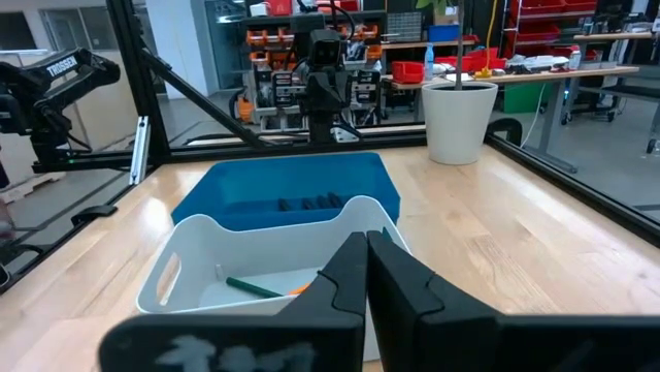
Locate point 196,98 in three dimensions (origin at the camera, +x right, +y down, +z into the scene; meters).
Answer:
(-0.278, -0.182, 0.683)

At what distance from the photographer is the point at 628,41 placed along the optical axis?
3.200 m

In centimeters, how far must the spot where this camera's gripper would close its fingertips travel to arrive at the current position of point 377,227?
21.9

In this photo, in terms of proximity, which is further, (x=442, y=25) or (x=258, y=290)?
(x=442, y=25)

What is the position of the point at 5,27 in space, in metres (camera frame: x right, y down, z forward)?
(-3.973, -1.945, 4.042)

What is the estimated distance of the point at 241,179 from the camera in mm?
514

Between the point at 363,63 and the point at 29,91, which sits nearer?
the point at 29,91

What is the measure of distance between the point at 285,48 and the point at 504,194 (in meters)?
2.106

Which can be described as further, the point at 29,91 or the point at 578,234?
the point at 29,91

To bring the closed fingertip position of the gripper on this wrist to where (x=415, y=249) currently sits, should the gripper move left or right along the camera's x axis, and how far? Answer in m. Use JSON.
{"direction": "right", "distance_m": 0.087}

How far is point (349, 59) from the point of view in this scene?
2.197 metres

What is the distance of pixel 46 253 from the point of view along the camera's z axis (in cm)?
42.9

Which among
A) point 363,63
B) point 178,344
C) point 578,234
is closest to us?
point 178,344

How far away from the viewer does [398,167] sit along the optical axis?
0.631 metres

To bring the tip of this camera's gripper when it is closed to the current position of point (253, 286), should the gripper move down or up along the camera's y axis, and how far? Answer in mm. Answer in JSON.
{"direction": "down", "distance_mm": 82}

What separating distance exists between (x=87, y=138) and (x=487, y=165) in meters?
4.003

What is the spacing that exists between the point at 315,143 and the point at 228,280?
1.452 ft

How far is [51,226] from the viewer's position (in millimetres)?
2344

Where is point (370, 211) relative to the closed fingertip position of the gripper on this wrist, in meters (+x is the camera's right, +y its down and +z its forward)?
(0.029, 0.006, 0.228)

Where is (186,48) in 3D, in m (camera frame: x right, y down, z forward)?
(-2.209, -2.111, 5.028)

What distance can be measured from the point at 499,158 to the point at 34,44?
19.014 feet

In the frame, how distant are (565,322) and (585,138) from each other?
13.896 feet

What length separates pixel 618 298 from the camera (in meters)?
0.299

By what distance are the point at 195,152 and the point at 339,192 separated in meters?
0.386

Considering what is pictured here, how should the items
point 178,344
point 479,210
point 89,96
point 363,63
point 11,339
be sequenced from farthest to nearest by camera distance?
1. point 89,96
2. point 363,63
3. point 479,210
4. point 11,339
5. point 178,344

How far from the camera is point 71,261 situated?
0.402m

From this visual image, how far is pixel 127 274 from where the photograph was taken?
37.5 cm
